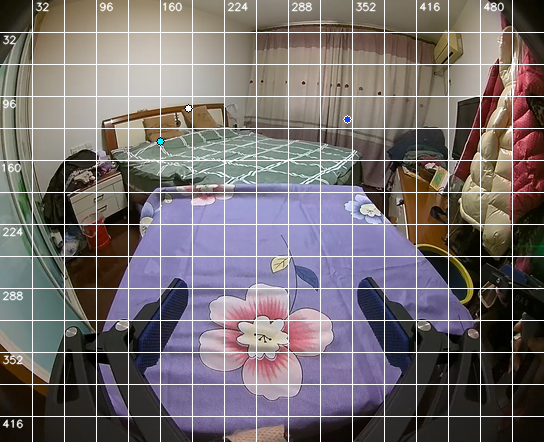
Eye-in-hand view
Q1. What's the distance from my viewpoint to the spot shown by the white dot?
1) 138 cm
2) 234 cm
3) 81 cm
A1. 2

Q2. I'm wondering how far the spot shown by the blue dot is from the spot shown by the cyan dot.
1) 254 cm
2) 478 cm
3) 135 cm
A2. 1

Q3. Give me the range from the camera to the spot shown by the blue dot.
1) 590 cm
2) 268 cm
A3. 2

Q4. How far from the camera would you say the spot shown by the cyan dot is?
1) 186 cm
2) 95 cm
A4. 1

